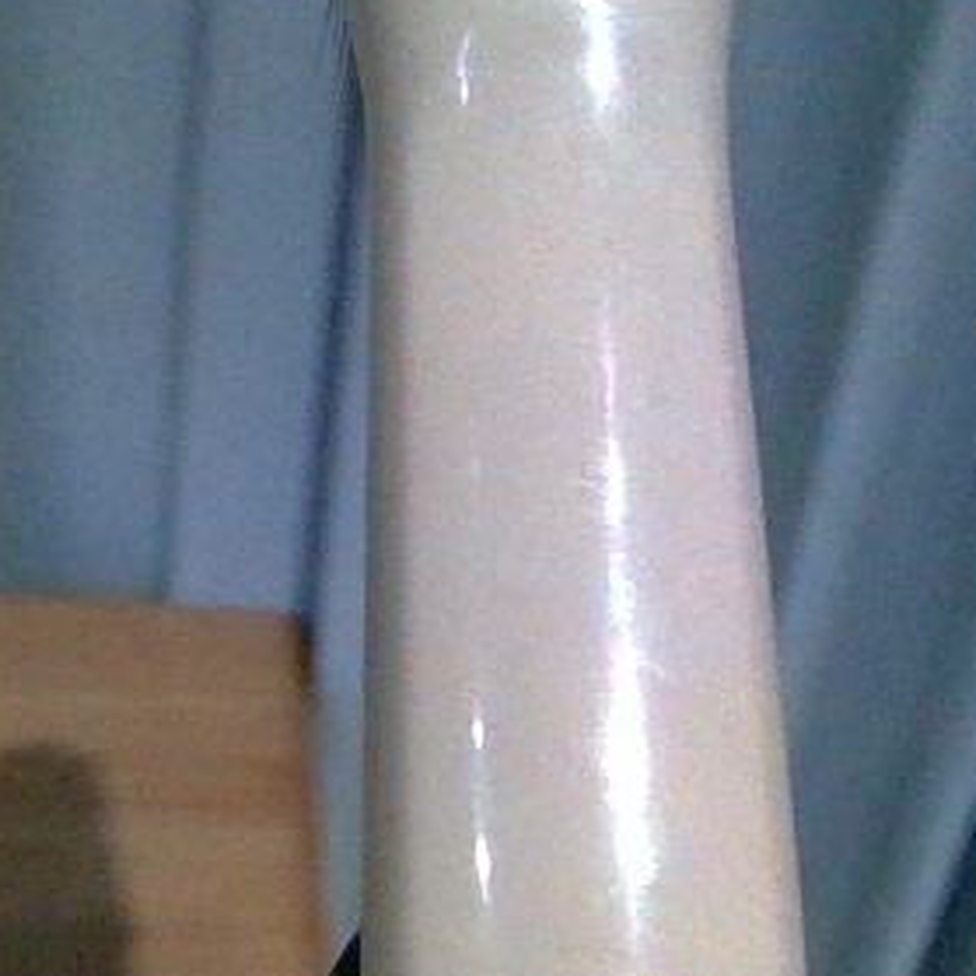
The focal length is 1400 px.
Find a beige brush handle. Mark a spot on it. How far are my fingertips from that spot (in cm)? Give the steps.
Where the fingertips would meet: at (521, 965), depth ~ 10.0 cm
Beige brush handle: at (571, 603), depth ~ 7.4 cm
Forward = object depth - fingertip depth = 7.4 - 10.0 = -2.6 cm
Right of the fingertips ~ 0.1 cm
Down from the fingertips ~ -2.5 cm
Distance = sqrt(forward**2 + right**2 + down**2) = sqrt((-2.6)**2 + 0.1**2 + (-2.5)**2) = 3.6 cm
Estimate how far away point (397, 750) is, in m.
0.076
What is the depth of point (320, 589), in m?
0.711
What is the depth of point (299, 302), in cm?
65.7
